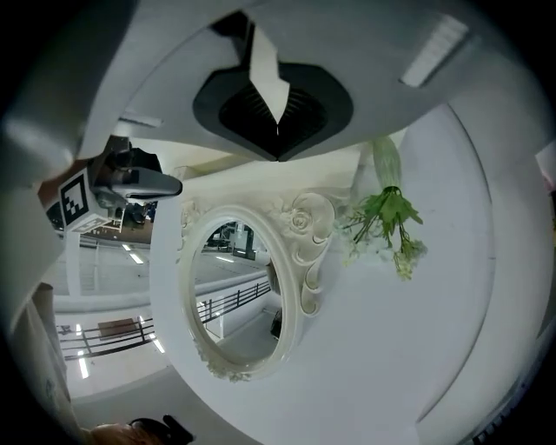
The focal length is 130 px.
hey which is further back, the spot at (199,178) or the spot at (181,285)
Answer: The spot at (181,285), I'd say.
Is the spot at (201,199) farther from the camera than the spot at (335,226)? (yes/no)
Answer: Yes.
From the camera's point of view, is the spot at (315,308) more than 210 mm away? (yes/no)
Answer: Yes.
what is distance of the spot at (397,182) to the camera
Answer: It's roughly 191 mm from the lens.
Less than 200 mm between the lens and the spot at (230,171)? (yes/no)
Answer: No.
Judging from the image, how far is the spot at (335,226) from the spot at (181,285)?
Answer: Around 675 mm, point to point.
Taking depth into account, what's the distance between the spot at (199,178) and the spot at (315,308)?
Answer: It comes to 497 mm.
